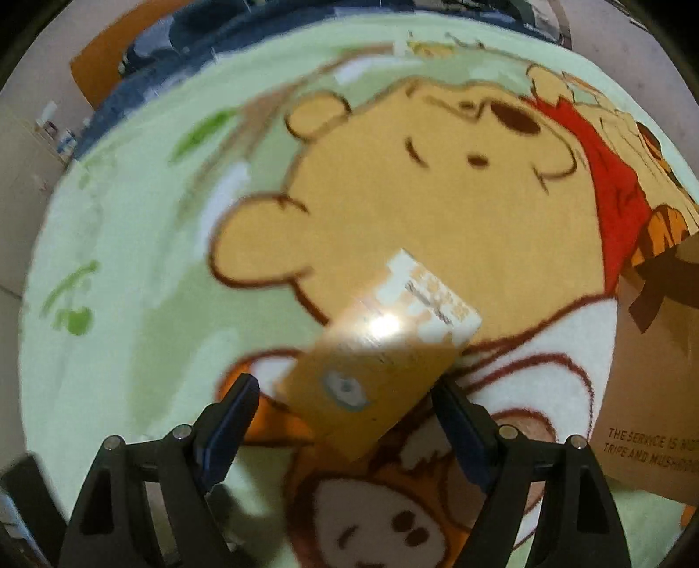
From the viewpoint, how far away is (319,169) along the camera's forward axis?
190 mm

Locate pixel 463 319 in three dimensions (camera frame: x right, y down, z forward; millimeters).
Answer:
(45, 14, 99)

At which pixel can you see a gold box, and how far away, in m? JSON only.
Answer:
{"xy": [375, 355], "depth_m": 0.099}

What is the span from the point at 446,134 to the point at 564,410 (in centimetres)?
21.5

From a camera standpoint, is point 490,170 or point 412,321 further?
point 490,170

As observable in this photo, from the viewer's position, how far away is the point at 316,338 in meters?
0.148

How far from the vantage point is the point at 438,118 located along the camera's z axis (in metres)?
0.195

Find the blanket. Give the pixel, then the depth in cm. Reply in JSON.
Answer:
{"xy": [130, 306], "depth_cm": 17.5}

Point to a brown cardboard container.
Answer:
(657, 372)

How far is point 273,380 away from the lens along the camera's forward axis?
142 mm

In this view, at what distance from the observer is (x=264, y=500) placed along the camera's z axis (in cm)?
11.6

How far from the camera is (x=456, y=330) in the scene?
0.098 metres

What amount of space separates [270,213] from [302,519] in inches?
7.94

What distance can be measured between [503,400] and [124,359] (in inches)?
10.68

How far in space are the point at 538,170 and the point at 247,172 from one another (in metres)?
0.239

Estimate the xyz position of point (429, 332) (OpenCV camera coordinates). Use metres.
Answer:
(0.031, 0.018, 0.098)

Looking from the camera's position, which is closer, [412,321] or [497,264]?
[412,321]

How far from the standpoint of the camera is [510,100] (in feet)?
0.660

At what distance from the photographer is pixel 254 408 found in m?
0.108

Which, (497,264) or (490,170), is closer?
(497,264)
